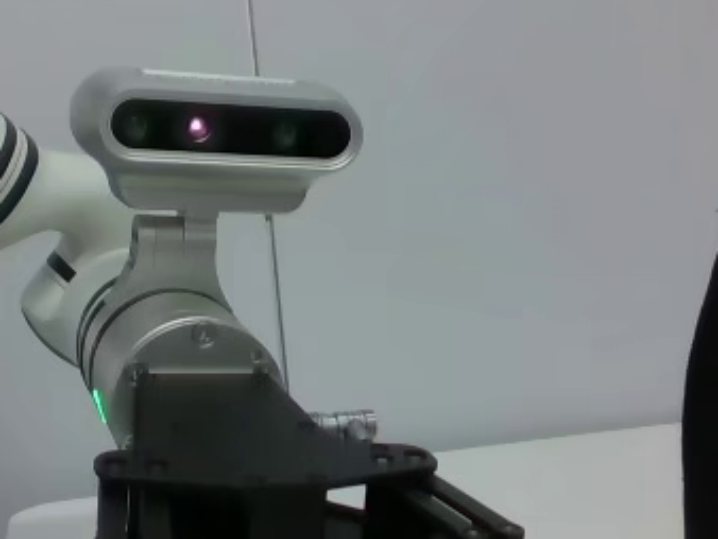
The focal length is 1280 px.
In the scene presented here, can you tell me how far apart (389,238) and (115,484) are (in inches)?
19.81

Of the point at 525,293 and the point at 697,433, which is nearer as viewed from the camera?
the point at 697,433

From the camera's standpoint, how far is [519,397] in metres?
0.90

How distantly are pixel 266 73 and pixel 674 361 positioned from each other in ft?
1.14

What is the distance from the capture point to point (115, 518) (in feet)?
1.23

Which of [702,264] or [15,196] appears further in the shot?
[702,264]

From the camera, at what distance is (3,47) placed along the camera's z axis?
2.637ft

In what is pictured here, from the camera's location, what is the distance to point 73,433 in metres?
0.84

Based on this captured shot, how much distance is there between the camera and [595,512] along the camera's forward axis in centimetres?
73.5

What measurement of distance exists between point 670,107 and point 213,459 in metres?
0.59

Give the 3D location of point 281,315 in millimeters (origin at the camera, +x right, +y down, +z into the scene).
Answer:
(-52, 31, 858)

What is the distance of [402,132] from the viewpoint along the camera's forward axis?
0.86 meters

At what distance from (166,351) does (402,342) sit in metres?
0.45

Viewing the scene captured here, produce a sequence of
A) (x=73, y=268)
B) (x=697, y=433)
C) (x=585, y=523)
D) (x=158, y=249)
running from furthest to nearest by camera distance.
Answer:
(x=585, y=523), (x=73, y=268), (x=158, y=249), (x=697, y=433)

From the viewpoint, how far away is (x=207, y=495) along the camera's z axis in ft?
1.23

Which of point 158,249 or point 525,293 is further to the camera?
point 525,293

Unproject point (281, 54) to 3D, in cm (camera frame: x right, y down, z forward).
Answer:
(-5.0, -14.0, 83.7)

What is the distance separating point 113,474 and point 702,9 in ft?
2.10

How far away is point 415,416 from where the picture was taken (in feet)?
2.90

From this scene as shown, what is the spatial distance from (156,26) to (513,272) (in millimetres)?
290

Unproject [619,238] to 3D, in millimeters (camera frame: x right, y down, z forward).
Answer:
(177, -21, 898)

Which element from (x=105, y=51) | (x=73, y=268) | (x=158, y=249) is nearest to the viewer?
(x=158, y=249)

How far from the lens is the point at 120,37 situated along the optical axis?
2.677ft
